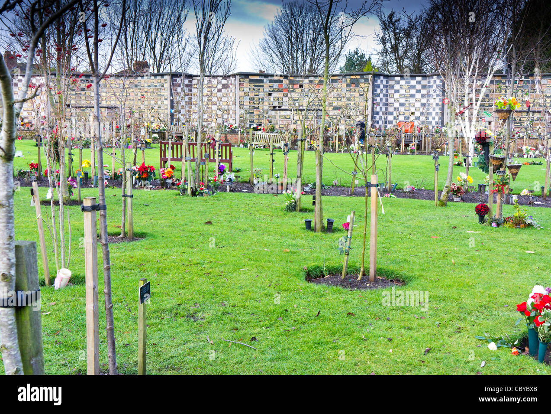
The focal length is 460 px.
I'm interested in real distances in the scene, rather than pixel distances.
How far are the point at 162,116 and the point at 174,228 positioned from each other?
2371 cm

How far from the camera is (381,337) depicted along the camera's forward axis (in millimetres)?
4047

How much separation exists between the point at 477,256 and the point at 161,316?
4.45 metres

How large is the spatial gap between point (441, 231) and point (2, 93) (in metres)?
7.37

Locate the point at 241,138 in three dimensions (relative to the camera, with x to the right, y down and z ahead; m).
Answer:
(-1.93, -3.88, 26.54)

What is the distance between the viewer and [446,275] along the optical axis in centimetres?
569

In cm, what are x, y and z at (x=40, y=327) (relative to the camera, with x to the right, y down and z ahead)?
(-124, 63, 246)

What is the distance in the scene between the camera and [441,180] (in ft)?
48.1

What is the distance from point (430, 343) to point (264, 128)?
24.2m

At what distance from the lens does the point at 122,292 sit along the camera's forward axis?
195 inches

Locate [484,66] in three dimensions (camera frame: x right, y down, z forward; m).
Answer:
(9.50, -6.39, 21.13)

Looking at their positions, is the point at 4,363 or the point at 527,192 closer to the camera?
the point at 4,363

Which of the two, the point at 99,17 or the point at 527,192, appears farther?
the point at 527,192

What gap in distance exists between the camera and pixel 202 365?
3547mm

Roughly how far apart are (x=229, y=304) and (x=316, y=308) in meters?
0.89

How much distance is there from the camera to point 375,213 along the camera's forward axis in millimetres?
5362

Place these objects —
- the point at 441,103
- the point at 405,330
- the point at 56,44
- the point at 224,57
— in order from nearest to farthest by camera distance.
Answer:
1. the point at 405,330
2. the point at 56,44
3. the point at 224,57
4. the point at 441,103

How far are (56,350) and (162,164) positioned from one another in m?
12.6

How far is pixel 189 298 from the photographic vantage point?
16.0 ft

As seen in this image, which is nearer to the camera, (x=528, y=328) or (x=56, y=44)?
(x=528, y=328)

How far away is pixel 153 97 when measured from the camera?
2985 centimetres

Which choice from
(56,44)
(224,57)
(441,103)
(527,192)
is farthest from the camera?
(441,103)

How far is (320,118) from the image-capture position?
26.3 meters
